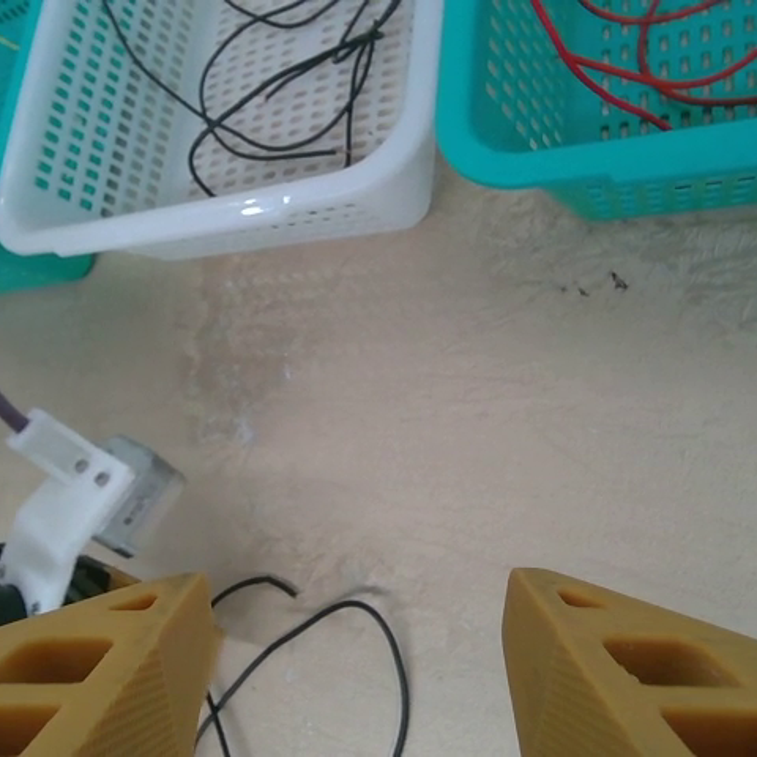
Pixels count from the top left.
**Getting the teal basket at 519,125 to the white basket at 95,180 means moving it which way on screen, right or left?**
left

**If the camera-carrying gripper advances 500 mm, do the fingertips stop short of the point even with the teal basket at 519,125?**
Nope

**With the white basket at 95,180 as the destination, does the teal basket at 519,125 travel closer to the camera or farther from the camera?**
farther

